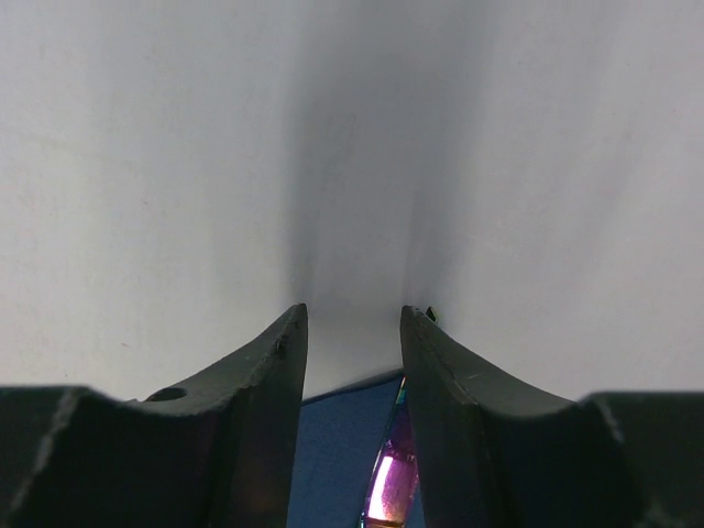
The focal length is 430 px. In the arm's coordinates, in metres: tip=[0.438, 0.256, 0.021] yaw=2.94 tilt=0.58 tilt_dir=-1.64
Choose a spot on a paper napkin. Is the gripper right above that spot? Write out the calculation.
Paper napkin: at (330, 462)
Going straight down, the gripper lands at: (354, 311)
Error right in the image ≈ -0.011 m
Error up in the image ≈ -0.071 m
Image right, in the arm's axes = (cos(yaw), sin(yaw)) = (cos(2.94), sin(2.94)) = (-0.980, 0.200)
Image up, in the arm's axes = (-sin(yaw), cos(yaw)) = (-0.200, -0.980)
Move = error right × image right + error up × image up = -0.011 × (-0.980, 0.200) + (-0.071) × (-0.200, -0.980) = (0.025, 0.067) m
New position = tip + move = (0.438, 0.256) + (0.025, 0.067) = (0.463, 0.323) m
Length of the move = √(0.025² + 0.067²) = 0.072 m
Lined up (within 0.02 m)? 0.072 ≥ 0.02, so no
